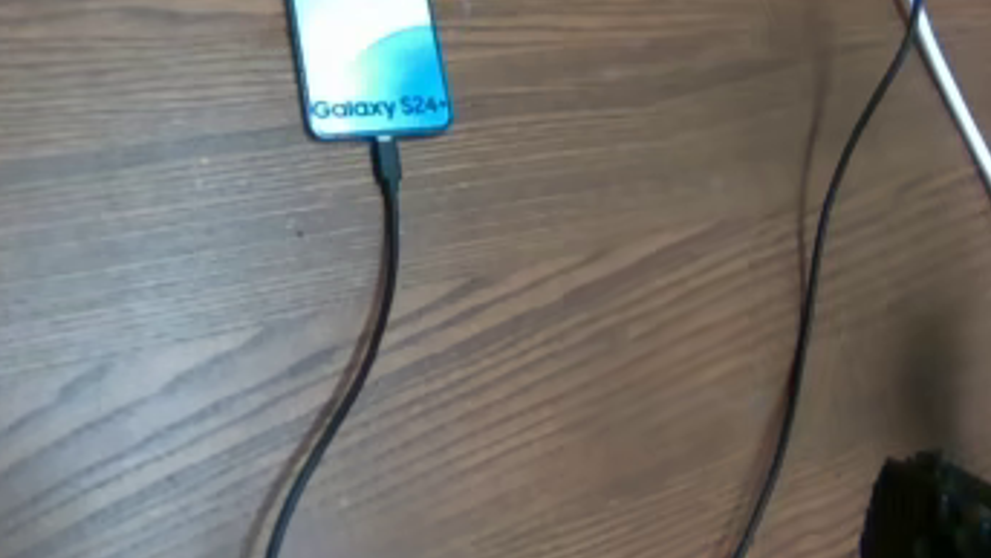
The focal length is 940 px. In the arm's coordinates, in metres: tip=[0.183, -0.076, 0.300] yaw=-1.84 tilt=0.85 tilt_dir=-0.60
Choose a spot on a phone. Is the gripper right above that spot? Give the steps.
Phone: pixel (362, 27)
Where the gripper would land: (97, 497)
Offset right in the image ≈ 0.104 m
Offset up in the image ≈ 0.225 m
Image right, in the arm's axes = (cos(yaw), sin(yaw)) = (cos(-1.84), sin(-1.84)) = (-0.266, -0.964)
Image up, in the arm's axes = (-sin(yaw), cos(yaw)) = (0.964, -0.266)
Move = offset right * image right + offset up * image up = 0.104 * (-0.266, -0.964) + 0.225 * (0.964, -0.266) = (0.189, -0.160) m
Target = tip + move = (0.183, -0.076) + (0.189, -0.160) = (0.372, -0.236) m
Length of the move = sqrt(0.189^2 + (-0.160)^2) = 0.248 m
Lined up (within 0.02 m)? 0.248 >= 0.02, so no
